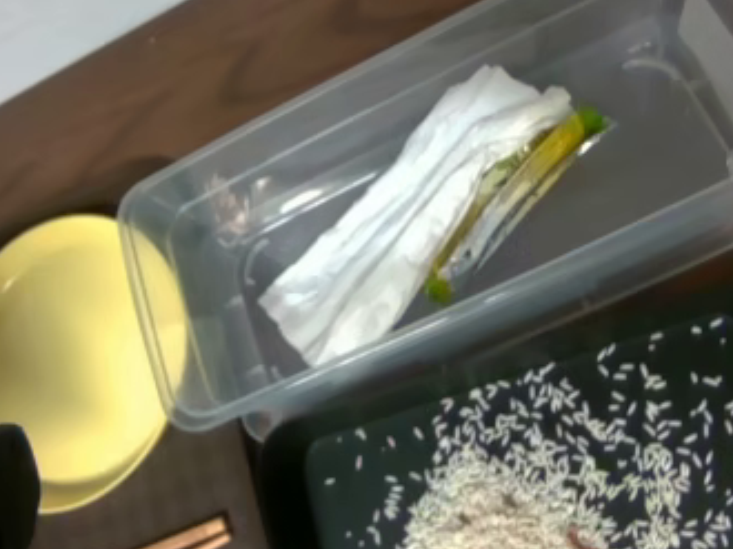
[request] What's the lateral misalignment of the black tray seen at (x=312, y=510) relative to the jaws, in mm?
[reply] 41 mm to the left
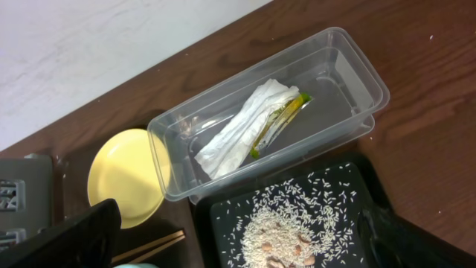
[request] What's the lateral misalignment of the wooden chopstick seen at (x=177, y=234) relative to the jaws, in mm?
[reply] 102 mm to the left
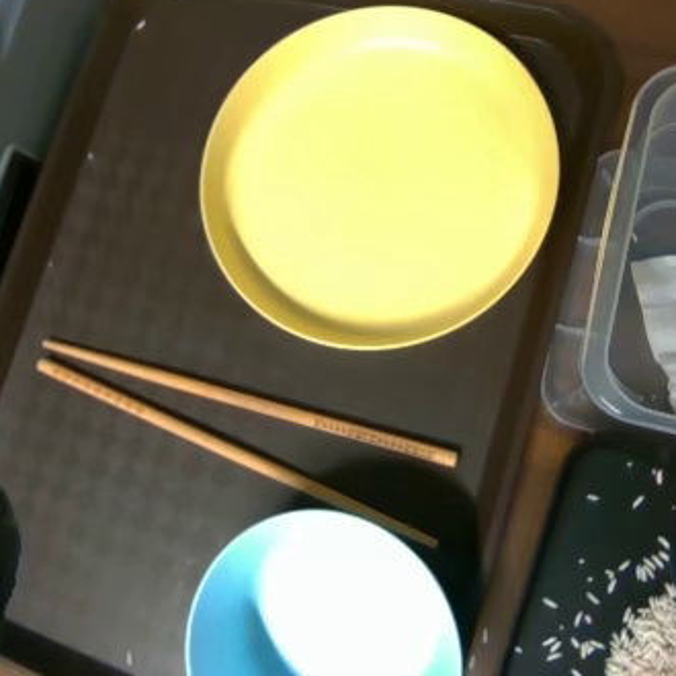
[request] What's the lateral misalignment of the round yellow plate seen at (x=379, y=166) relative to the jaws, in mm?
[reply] 22 mm to the right
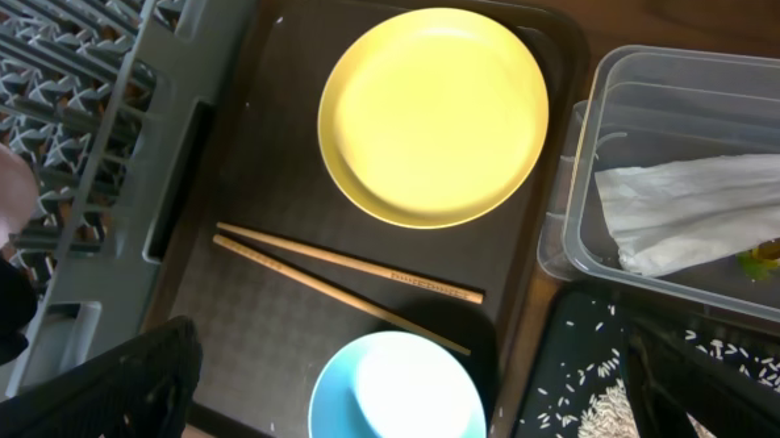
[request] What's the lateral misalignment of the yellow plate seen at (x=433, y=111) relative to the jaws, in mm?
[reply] 22 mm to the right
